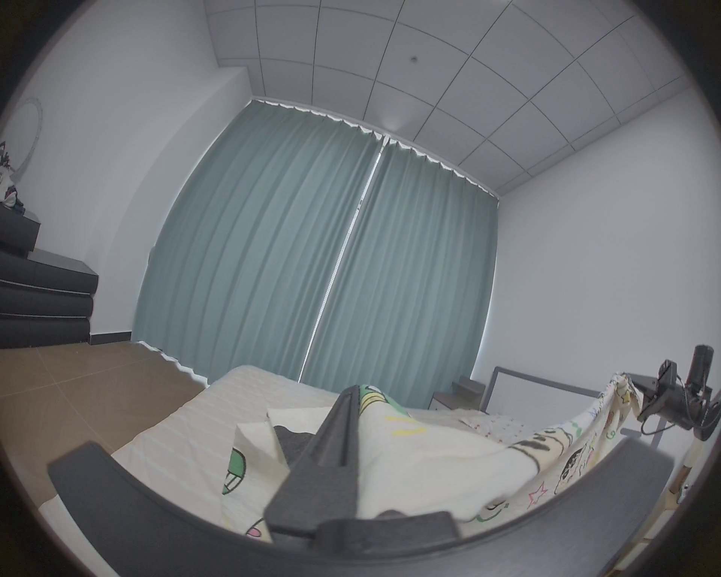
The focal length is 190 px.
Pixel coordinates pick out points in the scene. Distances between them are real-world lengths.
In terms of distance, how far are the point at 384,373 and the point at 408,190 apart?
1738 millimetres

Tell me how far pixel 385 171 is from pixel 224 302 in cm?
188.6

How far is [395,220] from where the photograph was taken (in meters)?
1.722

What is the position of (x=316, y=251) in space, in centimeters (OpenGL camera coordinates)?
(-35.2, 29.8, -153.7)

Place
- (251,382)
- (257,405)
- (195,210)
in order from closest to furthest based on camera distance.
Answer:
(257,405) → (251,382) → (195,210)

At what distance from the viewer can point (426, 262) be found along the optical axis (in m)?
1.740

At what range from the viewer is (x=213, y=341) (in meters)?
1.295

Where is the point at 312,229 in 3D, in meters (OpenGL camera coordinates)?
(-0.393, 0.491, -1.555)

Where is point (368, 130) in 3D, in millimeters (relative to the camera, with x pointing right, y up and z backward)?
(96, 1761, -1804)

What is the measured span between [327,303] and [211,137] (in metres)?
2.075

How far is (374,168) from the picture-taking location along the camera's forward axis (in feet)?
5.722

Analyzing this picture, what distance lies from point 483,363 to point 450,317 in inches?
23.29

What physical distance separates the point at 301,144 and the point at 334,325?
1.768 meters

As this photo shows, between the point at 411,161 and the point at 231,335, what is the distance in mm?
2408

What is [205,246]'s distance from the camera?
53.07 inches

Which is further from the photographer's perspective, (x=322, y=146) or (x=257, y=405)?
(x=322, y=146)

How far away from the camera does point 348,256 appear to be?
158.3 cm

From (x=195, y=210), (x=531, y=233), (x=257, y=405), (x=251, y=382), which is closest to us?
(x=257, y=405)

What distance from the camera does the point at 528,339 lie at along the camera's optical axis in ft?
4.148

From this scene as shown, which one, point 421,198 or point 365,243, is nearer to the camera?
point 365,243

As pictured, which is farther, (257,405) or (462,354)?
(462,354)

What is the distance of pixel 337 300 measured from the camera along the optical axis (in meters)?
1.537

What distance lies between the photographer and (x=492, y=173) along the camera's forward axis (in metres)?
1.794
